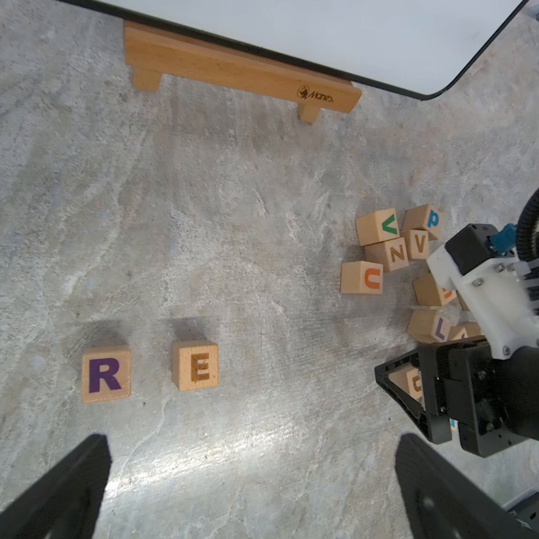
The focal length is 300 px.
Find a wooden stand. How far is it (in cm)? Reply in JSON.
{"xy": [160, 51], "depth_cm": 19.8}
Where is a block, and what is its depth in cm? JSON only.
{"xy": [106, 362], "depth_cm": 19.8}
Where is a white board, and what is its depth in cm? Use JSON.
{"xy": [403, 46], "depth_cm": 25.6}
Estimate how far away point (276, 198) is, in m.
0.292
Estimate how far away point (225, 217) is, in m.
0.269
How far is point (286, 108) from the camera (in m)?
0.303
